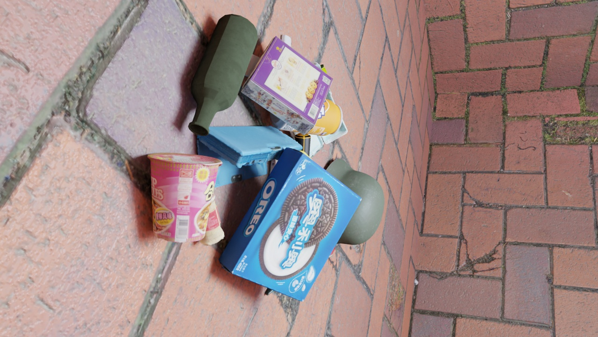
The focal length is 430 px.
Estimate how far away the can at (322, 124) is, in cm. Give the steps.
Endpoints: (281, 130), (333, 102)
Physical size ~ 12.4 cm
Size in pixels = sqrt((333 - 281)**2 + (130 - 102)**2) = 59 px
Distance = focal length * physical size / size in pixels = 430 * 12.4 / 59 = 90.4 cm
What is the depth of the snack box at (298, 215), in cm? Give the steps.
Endpoints: (324, 169), (256, 283)
Physical size ~ 24.6 cm
Size in pixels = sqrt((324 - 256)**2 + (283 - 169)**2) = 133 px
Distance = focal length * physical size / size in pixels = 430 * 24.6 / 133 = 79.5 cm
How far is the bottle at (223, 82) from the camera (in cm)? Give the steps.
Endpoints: (244, 18), (194, 134)
Physical size ~ 19.7 cm
Size in pixels = sqrt((244 - 194)**2 + (134 - 18)**2) = 126 px
Distance = focal length * physical size / size in pixels = 430 * 19.7 / 126 = 67.2 cm
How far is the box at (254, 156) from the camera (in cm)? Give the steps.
Endpoints: (196, 140), (301, 149)
Physical size ~ 18.9 cm
Size in pixels = sqrt((301 - 196)**2 + (149 - 140)**2) = 105 px
Distance = focal length * physical size / size in pixels = 430 * 18.9 / 105 = 77.4 cm
